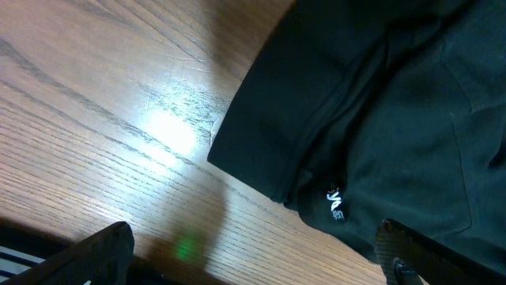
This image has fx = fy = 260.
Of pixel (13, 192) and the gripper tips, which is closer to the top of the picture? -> Pixel (13, 192) is nearer the top of the picture than the gripper tips.
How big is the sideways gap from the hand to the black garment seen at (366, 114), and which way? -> Just about 8.2 cm right.
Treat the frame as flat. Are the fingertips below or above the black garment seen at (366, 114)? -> The fingertips appear below the black garment seen at (366, 114) in the frame.
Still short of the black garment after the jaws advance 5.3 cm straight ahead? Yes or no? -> yes
